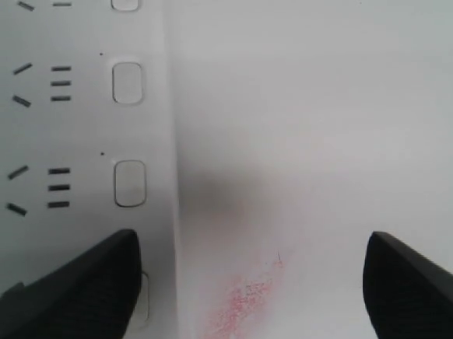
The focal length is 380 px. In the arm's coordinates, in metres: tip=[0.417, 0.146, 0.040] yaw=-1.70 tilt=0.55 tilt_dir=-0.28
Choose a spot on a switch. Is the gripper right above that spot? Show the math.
Switch: pixel (130, 183)
Spot straight below the gripper: (238, 267)
Gap right in the image ≈ -0.045 m
Gap up in the image ≈ 0.034 m
Image right, in the arm's axes = (cos(yaw), sin(yaw)) = (cos(-1.70), sin(-1.70)) = (-0.129, -0.992)
Image up, in the arm's axes = (-sin(yaw), cos(yaw)) = (0.992, -0.129)
Move = gap right × image right + gap up × image up = -0.045 × (-0.129, -0.992) + 0.034 × (0.992, -0.129) = (0.040, 0.040) m
New position = tip + move = (0.417, 0.146) + (0.040, 0.040) = (0.457, 0.186) m
Length of the move = √(0.040² + 0.040²) = 0.057 m
Lined up (within 0.02 m)? 0.057 ≥ 0.02, so no
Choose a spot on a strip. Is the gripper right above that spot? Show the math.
Strip: pixel (21, 170)
Spot straight below the gripper: (238, 267)
Gap right in the image ≈ -0.083 m
Gap up in the image ≈ 0.037 m
Image right, in the arm's axes = (cos(yaw), sin(yaw)) = (cos(-1.70), sin(-1.70)) = (-0.129, -0.992)
Image up, in the arm's axes = (-sin(yaw), cos(yaw)) = (0.992, -0.129)
Move = gap right × image right + gap up × image up = -0.083 × (-0.129, -0.992) + 0.037 × (0.992, -0.129) = (0.047, 0.078) m
New position = tip + move = (0.417, 0.146) + (0.047, 0.078) = (0.464, 0.224) m
Length of the move = √(0.047² + 0.078²) = 0.091 m
Lined up (within 0.02 m)? 0.091 ≥ 0.02, so no
